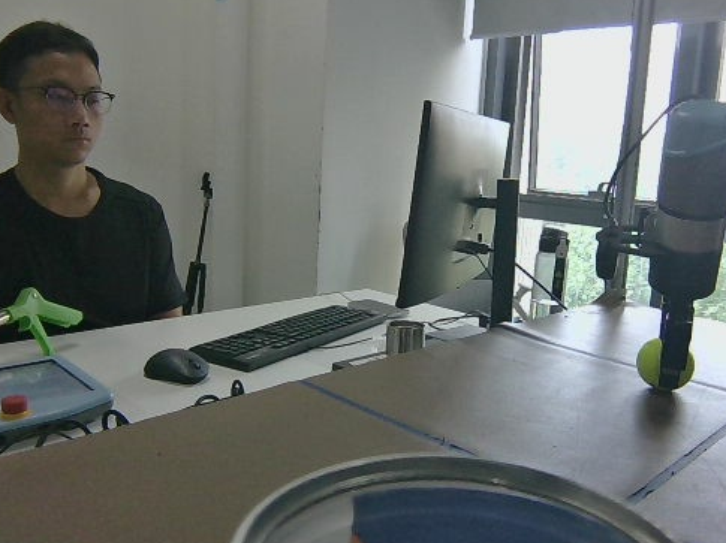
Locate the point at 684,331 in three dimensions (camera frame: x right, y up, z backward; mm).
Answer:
(362, -67, -762)

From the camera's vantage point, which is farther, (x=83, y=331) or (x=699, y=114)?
(x=83, y=331)

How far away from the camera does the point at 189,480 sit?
0.575m

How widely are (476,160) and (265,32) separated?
59.37 inches

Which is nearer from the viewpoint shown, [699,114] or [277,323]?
[699,114]

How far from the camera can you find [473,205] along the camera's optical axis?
4.181 feet

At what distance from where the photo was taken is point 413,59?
8.656 ft

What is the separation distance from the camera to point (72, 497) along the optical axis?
543mm

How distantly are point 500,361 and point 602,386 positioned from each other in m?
0.140

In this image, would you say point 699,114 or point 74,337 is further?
point 74,337

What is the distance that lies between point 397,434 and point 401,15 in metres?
2.177

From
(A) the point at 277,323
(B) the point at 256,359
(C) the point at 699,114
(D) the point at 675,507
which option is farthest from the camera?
(A) the point at 277,323

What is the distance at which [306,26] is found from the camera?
7.799ft

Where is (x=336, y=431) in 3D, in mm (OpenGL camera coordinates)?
(-26, -156, -680)

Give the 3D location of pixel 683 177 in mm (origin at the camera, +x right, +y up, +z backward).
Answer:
(326, 96, -690)

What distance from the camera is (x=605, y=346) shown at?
3.359ft

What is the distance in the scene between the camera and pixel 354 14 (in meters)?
2.395

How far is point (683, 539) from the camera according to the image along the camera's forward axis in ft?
1.649

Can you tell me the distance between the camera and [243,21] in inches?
99.33

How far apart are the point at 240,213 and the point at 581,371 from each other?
198.7 cm

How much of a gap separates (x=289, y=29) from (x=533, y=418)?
6.590ft

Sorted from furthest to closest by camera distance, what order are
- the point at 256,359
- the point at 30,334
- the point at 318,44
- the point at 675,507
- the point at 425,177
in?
the point at 318,44 > the point at 30,334 > the point at 256,359 > the point at 425,177 > the point at 675,507

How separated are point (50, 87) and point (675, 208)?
1.102 metres
